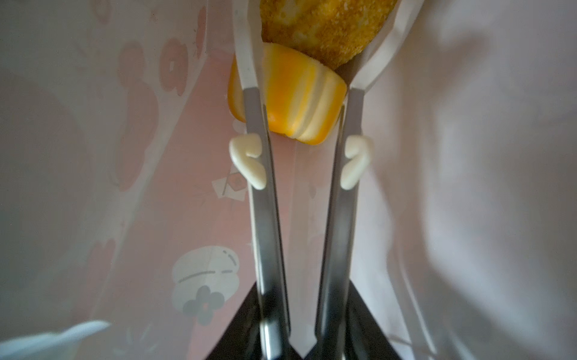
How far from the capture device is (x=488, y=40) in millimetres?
68

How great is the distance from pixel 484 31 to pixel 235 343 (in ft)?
0.420

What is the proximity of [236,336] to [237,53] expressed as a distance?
0.109 m

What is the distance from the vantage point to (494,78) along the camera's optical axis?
0.216 feet

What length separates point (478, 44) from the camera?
0.071m

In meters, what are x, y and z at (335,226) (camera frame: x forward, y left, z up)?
(0.079, -0.013, -0.019)

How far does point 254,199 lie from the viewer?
8.3cm

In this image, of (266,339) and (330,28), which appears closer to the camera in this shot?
(266,339)

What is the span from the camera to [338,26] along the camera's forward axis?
0.135m

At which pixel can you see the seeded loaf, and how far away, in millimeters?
[322, 28], 137 millimeters

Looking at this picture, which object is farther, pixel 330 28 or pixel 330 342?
pixel 330 28

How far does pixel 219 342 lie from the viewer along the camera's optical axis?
0.062 metres

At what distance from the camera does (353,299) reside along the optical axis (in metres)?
0.076

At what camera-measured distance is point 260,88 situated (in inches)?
3.70

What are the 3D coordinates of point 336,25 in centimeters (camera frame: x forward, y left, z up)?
(13.4, -2.3, 9.3)

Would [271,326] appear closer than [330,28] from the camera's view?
Yes

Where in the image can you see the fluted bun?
(300,103)
